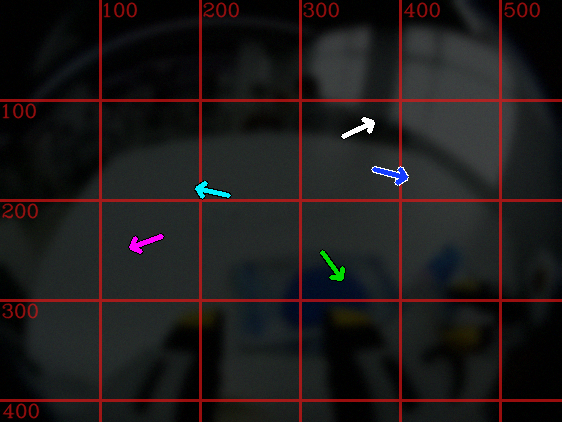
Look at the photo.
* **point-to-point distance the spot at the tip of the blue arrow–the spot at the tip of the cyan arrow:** 768 mm.
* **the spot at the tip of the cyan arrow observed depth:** 388 mm.
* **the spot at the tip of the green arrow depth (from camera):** 222 mm.
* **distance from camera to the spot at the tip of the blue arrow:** 634 mm.
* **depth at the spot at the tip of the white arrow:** 2035 mm.
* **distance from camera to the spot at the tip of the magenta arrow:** 241 mm.
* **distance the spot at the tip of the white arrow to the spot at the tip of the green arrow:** 2611 mm.
